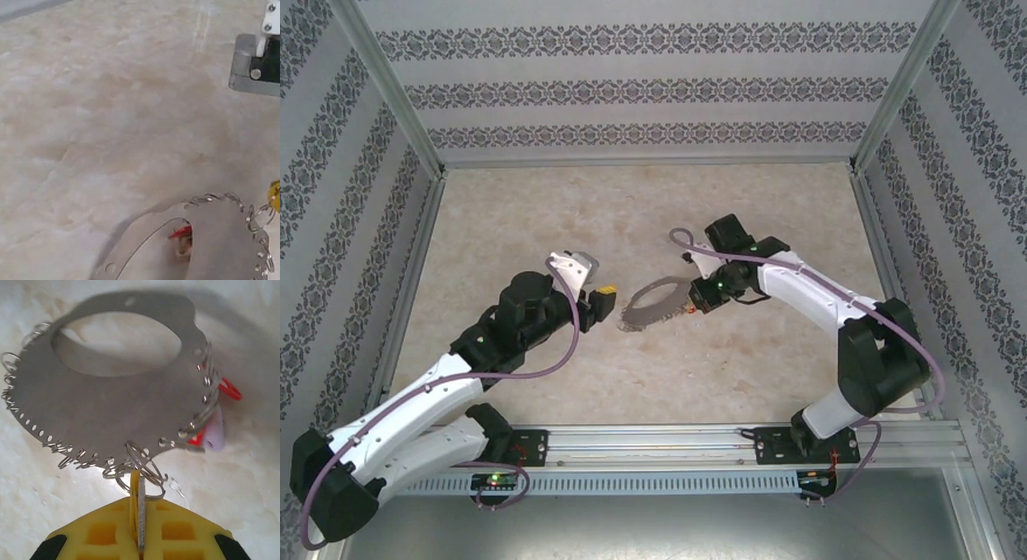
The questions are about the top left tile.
**Question:** Does pixel (215,6) or pixel (148,132) sit farther from the camera?
**Answer:** Pixel (215,6)

**Question:** Is pixel (265,137) farther from the camera than pixel (162,221), or is it the other way around?
**Answer:** Pixel (265,137)

**Question:** Report the depth value at pixel (75,41). (Unit: inches) A rough figure will do.
**Answer:** 23 inches

**Question:** Compute the depth of pixel (23,67) in camera coordinates. (Unit: inches) A rough figure will do.
**Answer:** 21 inches

**Question:** What's the depth of pixel (156,33) in this frame? (Unit: inches) A rough figure will do.
**Answer:** 24 inches

